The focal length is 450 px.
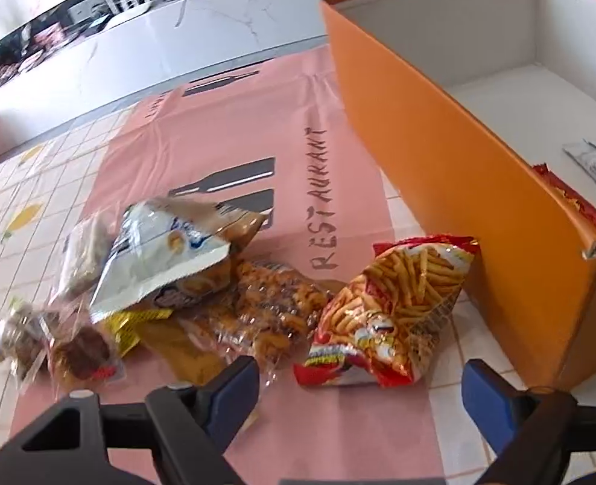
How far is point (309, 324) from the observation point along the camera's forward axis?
0.801ft

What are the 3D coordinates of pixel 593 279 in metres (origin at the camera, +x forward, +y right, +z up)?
(0.116, 0.089, -0.011)

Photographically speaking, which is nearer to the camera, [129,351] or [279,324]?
[279,324]

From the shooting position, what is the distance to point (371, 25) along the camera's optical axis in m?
0.334

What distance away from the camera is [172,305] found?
0.264 meters

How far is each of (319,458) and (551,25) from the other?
404 mm

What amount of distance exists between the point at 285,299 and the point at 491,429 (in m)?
0.159

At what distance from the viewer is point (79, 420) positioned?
0.078 m

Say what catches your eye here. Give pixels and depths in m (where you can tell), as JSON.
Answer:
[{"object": "red packet", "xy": [574, 202]}, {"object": "orange box", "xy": [459, 142], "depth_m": 0.174}]

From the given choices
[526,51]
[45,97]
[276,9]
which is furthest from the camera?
[45,97]

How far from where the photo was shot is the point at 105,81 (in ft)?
5.541

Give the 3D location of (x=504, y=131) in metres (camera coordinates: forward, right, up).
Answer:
(0.327, 0.162, 0.090)

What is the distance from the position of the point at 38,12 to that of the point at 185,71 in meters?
0.866

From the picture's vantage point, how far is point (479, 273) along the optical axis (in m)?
0.210

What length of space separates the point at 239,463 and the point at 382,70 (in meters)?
0.223

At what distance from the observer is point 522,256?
0.513 feet

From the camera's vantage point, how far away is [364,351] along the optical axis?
18.9 cm

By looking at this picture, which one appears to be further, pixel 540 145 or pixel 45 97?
pixel 45 97
